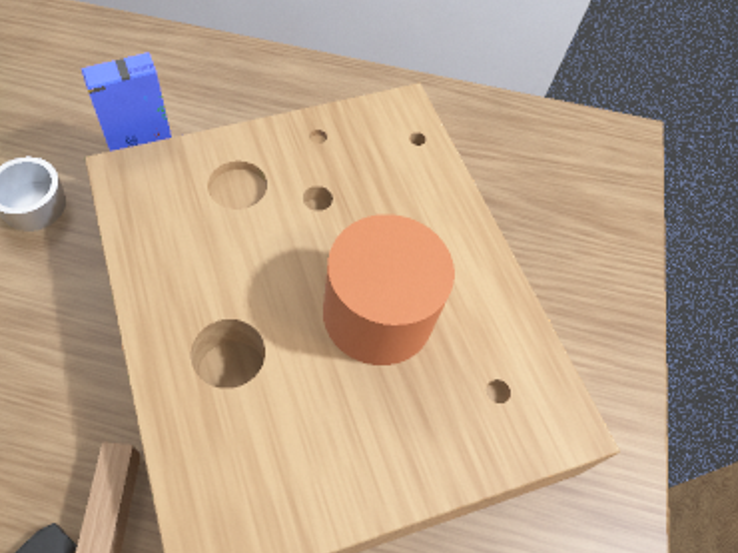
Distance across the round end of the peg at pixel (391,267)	5 centimetres
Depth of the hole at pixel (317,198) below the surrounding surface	1 centimetre
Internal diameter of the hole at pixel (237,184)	3 centimetres
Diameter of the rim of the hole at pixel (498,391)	1 centimetre
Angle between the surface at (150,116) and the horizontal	90 degrees
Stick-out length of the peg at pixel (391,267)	4 centimetres
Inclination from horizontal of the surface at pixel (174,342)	0 degrees
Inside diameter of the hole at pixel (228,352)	3 centimetres
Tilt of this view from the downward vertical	29 degrees
